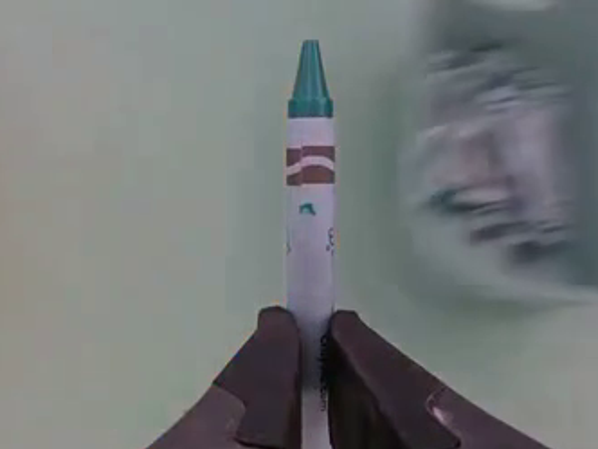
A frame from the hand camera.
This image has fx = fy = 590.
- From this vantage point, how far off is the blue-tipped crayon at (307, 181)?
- 9.8 centimetres
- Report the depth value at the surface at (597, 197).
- 27.6 centimetres
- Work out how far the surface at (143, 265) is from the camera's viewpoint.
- 25.0 centimetres
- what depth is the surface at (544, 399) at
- 26.2 centimetres
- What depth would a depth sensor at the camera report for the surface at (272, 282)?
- 25.8 centimetres
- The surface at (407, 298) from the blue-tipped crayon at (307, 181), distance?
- 17.9 centimetres
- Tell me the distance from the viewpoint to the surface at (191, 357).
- 24.0 centimetres
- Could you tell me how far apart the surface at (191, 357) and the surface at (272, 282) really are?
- 4.8 centimetres
